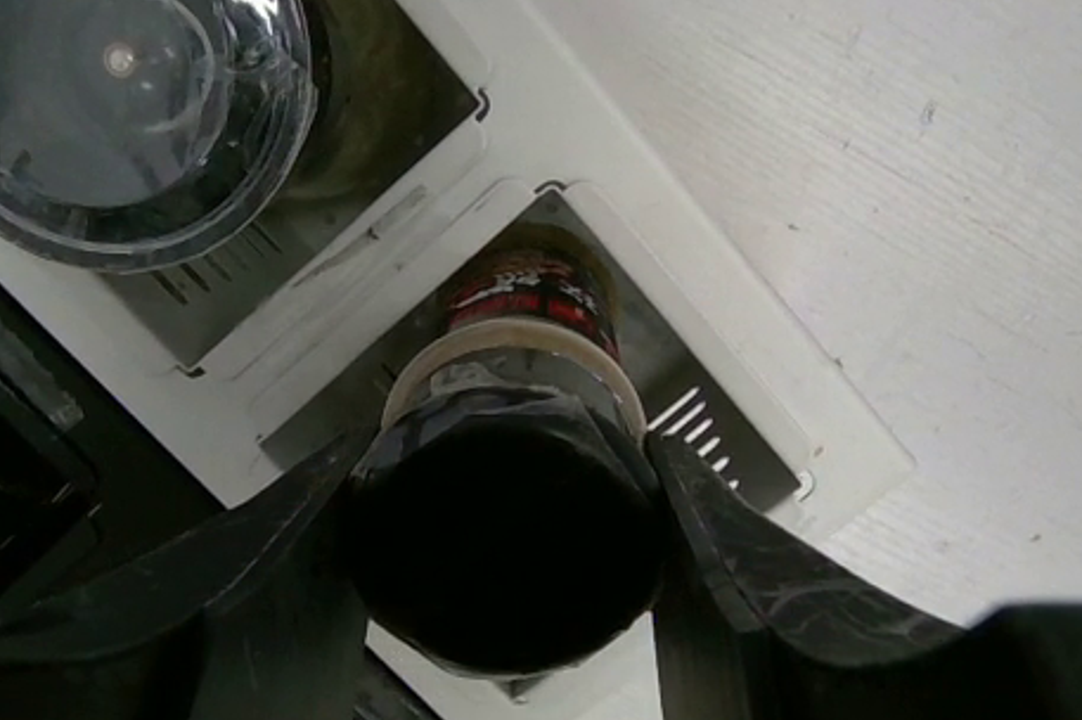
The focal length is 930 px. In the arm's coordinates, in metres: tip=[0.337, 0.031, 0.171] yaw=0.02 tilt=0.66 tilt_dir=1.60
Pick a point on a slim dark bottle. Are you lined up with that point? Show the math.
Slim dark bottle: at (522, 304)
Going straight down, the gripper lands at: (512, 452)
Offset right in the picture ~ 0.000 m
Offset up in the picture ~ 0.022 m
Picture right, in the arm's axes = (cos(yaw), sin(yaw)) = (cos(0.02), sin(0.02)) = (1.000, 0.020)
Picture up, in the arm's axes = (-sin(yaw), cos(yaw)) = (-0.020, 1.000)
Move = offset right * picture right + offset up * picture up = 0.000 * (1.000, 0.020) + 0.022 * (-0.020, 1.000) = (0.000, 0.022) m
Target = tip + move = (0.337, 0.031) + (0.000, 0.022) = (0.337, 0.053) m
Length of the move = sqrt(0.000**2 + 0.022**2) = 0.022 m
Lined up (within 0.02 m)? 0.022 >= 0.02, so no
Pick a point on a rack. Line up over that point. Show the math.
Rack: at (588, 126)
Going straight down, the gripper lands at: (512, 452)
Offset right in the picture ~ 0.012 m
Offset up in the picture ~ 0.051 m
Picture right, in the arm's axes = (cos(yaw), sin(yaw)) = (cos(0.02), sin(0.02)) = (1.000, 0.020)
Picture up, in the arm's axes = (-sin(yaw), cos(yaw)) = (-0.020, 1.000)
Move = offset right * picture right + offset up * picture up = 0.012 * (1.000, 0.020) + 0.051 * (-0.020, 1.000) = (0.011, 0.051) m
Target = tip + move = (0.337, 0.031) + (0.011, 0.051) = (0.348, 0.082) m
Length of the move = sqrt(0.011**2 + 0.051**2) = 0.052 m
Lined up already (within 0.02 m)? 0.052 >= 0.02, so no
